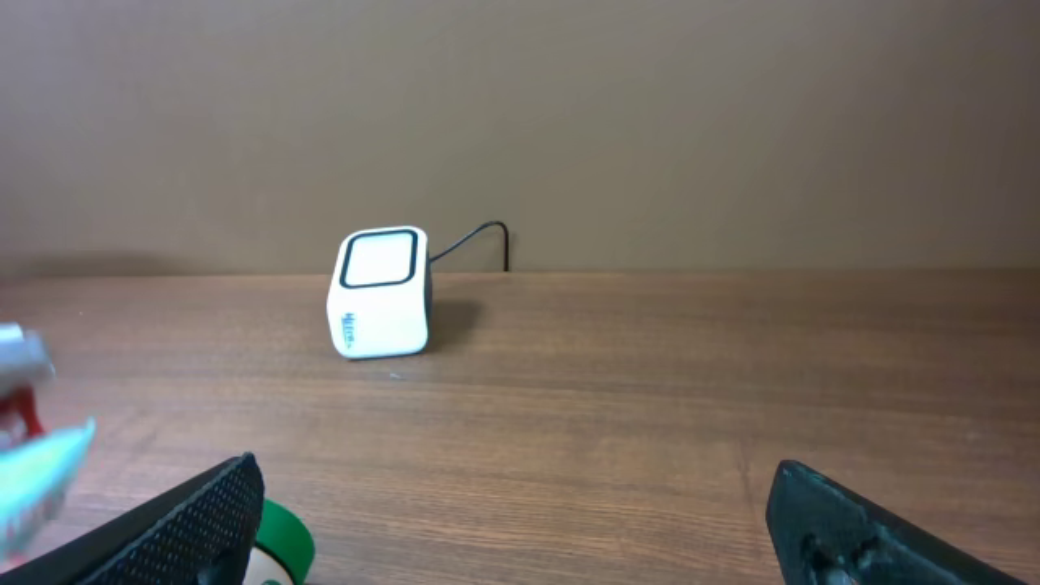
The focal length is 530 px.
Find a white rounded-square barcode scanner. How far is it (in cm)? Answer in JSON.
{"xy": [381, 290], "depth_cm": 48.3}
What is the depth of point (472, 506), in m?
0.33
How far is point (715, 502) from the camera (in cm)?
31.3
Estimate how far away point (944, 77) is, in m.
0.48
